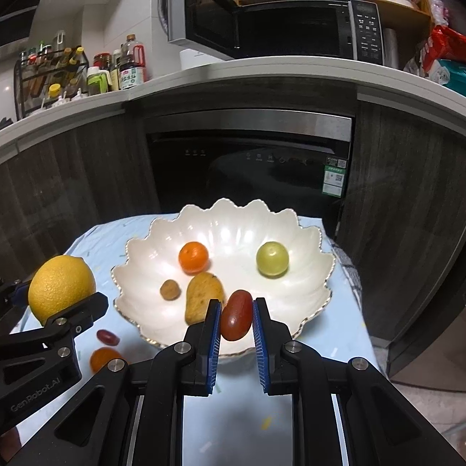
Query: If the camera were focused on the small red oval fruit seen at [237, 315], would switching to the tangerine seen at [194, 257] mean focusing farther away?
Result: Yes.
Query: To put a marker next to the green round fruit seen at [271, 259] on the side nearest the tangerine seen at [194, 257], should it go on the left or right of the green round fruit seen at [271, 259] in the photo?
Result: Left.
